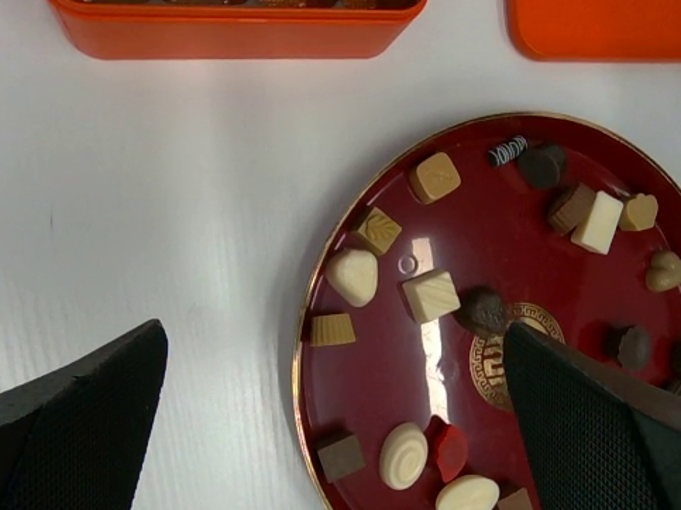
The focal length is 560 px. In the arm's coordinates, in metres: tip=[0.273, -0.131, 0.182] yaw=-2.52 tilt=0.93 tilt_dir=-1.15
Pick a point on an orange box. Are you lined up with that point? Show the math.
Orange box: pixel (296, 13)
Where the gripper would land if it went straight down: (258, 310)
Error right in the picture ≈ 0.010 m
Error up in the picture ≈ 0.143 m
Picture right, in the arm's axes = (cos(yaw), sin(yaw)) = (cos(-2.52), sin(-2.52)) = (-0.813, -0.582)
Picture up, in the arm's axes = (-sin(yaw), cos(yaw)) = (0.582, -0.813)
Move = error right × picture right + error up × picture up = 0.010 × (-0.813, -0.582) + 0.143 × (0.582, -0.813) = (0.075, -0.122) m
New position = tip + move = (0.273, -0.131) + (0.075, -0.122) = (0.348, -0.253) m
Length of the move = √(0.075² + (-0.122)²) = 0.143 m
Lined up (within 0.02 m)? 0.143 ≥ 0.02, so no
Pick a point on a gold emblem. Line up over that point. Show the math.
Gold emblem: pixel (488, 372)
Where the gripper would land if it went straight down: (258, 310)
Error right in the picture ≈ 0.144 m
Error up in the picture ≈ -0.041 m
Picture right, in the arm's axes = (cos(yaw), sin(yaw)) = (cos(-2.52), sin(-2.52)) = (-0.813, -0.582)
Picture up, in the arm's axes = (-sin(yaw), cos(yaw)) = (0.582, -0.813)
Move = error right × picture right + error up × picture up = 0.144 × (-0.813, -0.582) + (-0.041) × (0.582, -0.813) = (-0.141, -0.050) m
New position = tip + move = (0.273, -0.131) + (-0.141, -0.050) = (0.132, -0.181) m
Length of the move = √((-0.141)² + (-0.050)²) = 0.150 m
Already lined up (within 0.02 m)? 0.150 ≥ 0.02, so no
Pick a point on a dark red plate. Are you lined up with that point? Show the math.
Dark red plate: pixel (406, 371)
Where the gripper would land if it went straight down: (258, 310)
Error right in the picture ≈ 0.089 m
Error up in the picture ≈ -0.037 m
Picture right, in the arm's axes = (cos(yaw), sin(yaw)) = (cos(-2.52), sin(-2.52)) = (-0.813, -0.582)
Picture up, in the arm's axes = (-sin(yaw), cos(yaw)) = (0.582, -0.813)
Move = error right × picture right + error up × picture up = 0.089 × (-0.813, -0.582) + (-0.037) × (0.582, -0.813) = (-0.094, -0.022) m
New position = tip + move = (0.273, -0.131) + (-0.094, -0.022) = (0.179, -0.153) m
Length of the move = √((-0.094)² + (-0.022)²) = 0.097 m
Lined up (within 0.02 m)? 0.097 ≥ 0.02, so no
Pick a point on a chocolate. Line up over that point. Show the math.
Chocolate: pixel (481, 314)
Where the gripper would land if it went straight down: (258, 310)
Error right in the picture ≈ 0.132 m
Error up in the picture ≈ -0.003 m
Picture right, in the arm's axes = (cos(yaw), sin(yaw)) = (cos(-2.52), sin(-2.52)) = (-0.813, -0.582)
Picture up, in the arm's axes = (-sin(yaw), cos(yaw)) = (0.582, -0.813)
Move = error right × picture right + error up × picture up = 0.132 × (-0.813, -0.582) + (-0.003) × (0.582, -0.813) = (-0.109, -0.074) m
New position = tip + move = (0.273, -0.131) + (-0.109, -0.074) = (0.164, -0.205) m
Length of the move = √((-0.109)² + (-0.074)²) = 0.132 m
Already lined up (within 0.02 m)? 0.132 ≥ 0.02, so no
